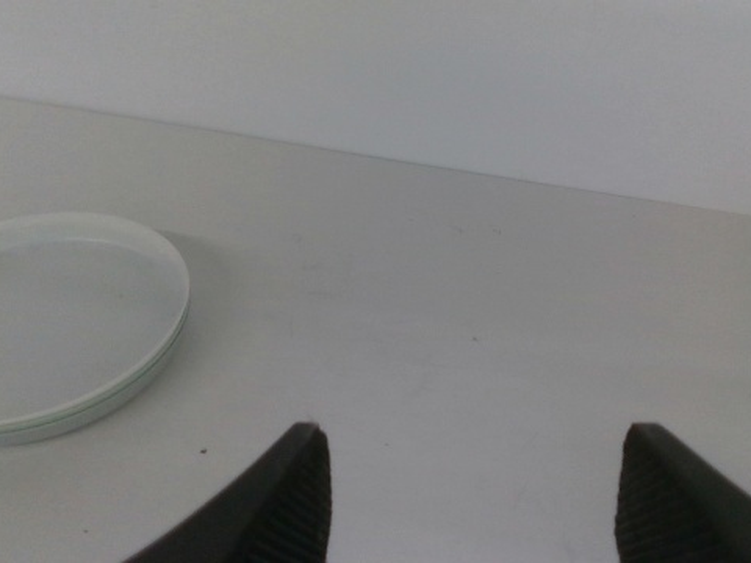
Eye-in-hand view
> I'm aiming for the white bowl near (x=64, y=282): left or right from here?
The answer is left.
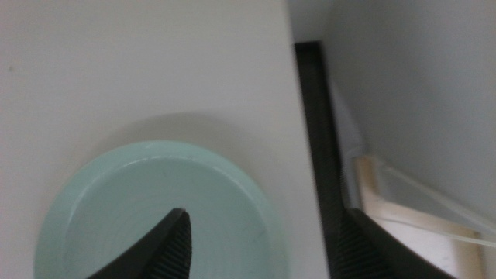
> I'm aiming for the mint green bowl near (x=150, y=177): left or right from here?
The answer is left.
